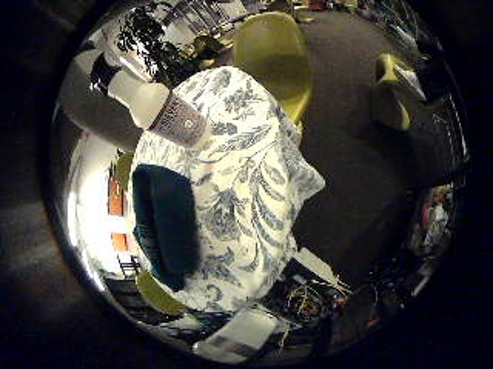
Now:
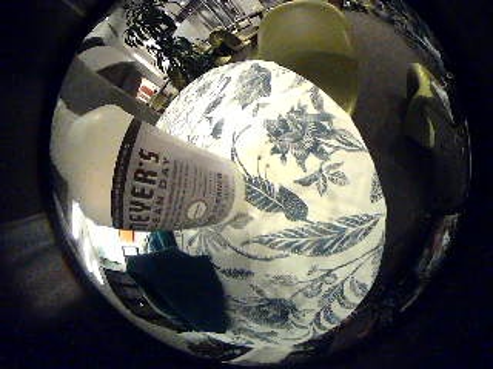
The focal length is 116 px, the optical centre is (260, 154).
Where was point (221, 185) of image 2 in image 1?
[199, 118]
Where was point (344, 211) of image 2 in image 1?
[253, 125]
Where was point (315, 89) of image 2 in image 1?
[249, 80]
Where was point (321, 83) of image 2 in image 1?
[282, 79]
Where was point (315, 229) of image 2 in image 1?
[240, 136]
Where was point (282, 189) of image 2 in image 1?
[227, 123]
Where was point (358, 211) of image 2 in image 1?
[260, 124]
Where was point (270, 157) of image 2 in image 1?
[224, 112]
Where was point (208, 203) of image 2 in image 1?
[193, 122]
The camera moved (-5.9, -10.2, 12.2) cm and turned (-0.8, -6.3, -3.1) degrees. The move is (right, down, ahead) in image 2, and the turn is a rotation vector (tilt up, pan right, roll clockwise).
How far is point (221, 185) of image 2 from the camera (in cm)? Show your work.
Match in image 1: (199, 118)
Lens distortion: too large to triangulate
Depth ≈ 9.1 cm
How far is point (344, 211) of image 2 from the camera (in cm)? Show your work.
Match in image 1: (253, 125)
Lens distortion: too large to triangulate
Depth ≈ 7.9 cm
